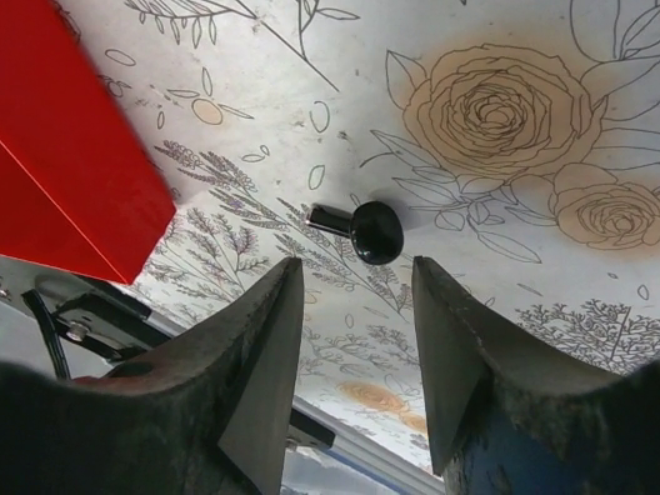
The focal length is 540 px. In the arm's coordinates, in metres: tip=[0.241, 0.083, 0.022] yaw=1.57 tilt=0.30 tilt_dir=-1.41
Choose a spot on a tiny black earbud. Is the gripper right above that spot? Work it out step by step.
Tiny black earbud: at (371, 226)
Going straight down, the gripper lands at: (365, 244)
Offset right in the picture ≈ 0.001 m
Offset up in the picture ≈ 0.004 m
Picture right, in the arm's axes = (cos(yaw), sin(yaw)) = (cos(1.57), sin(1.57)) = (0.001, 1.000)
Picture up, in the arm's axes = (-sin(yaw), cos(yaw)) = (-1.000, 0.001)
Move = offset right * picture right + offset up * picture up = 0.001 * (0.001, 1.000) + 0.004 * (-1.000, 0.001) = (-0.004, 0.001) m
Goal = tip + move = (0.241, 0.083) + (-0.004, 0.001) = (0.237, 0.084) m
Distance to move = sqrt((-0.004)^2 + 0.001^2) = 0.004 m
Lined up (within 0.02 m)? 0.004 < 0.02, so yes
